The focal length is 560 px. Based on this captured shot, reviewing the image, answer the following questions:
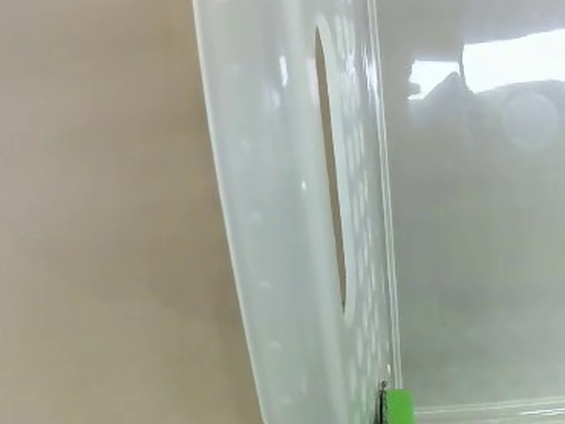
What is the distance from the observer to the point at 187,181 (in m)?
0.156

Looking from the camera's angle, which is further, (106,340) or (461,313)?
(106,340)

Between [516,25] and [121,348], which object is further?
[121,348]

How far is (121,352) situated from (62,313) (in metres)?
0.025

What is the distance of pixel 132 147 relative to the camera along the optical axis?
0.156 meters

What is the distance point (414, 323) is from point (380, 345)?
2.4cm

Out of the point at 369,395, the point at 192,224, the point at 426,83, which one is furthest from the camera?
the point at 192,224

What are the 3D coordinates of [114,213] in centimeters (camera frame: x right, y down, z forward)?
(-5.1, 0.0, 16.4)

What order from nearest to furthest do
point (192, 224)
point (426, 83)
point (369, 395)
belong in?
point (369, 395) → point (426, 83) → point (192, 224)

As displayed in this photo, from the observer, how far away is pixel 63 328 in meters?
0.180

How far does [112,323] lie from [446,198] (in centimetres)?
11.3

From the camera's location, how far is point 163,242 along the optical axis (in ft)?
0.536

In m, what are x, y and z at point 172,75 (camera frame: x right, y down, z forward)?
(-0.031, -0.037, 0.148)

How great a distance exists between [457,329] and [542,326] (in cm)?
2.7

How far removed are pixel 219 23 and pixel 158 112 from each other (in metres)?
0.087

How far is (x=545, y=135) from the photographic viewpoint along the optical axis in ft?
0.443

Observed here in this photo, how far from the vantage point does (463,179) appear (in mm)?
143

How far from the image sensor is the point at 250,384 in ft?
0.569

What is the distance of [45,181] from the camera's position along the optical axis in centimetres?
16.5

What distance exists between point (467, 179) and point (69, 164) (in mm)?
116

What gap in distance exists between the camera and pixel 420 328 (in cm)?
15.7

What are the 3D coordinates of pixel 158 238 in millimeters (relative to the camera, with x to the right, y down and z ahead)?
(-37, 7, 163)

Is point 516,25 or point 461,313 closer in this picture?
point 516,25
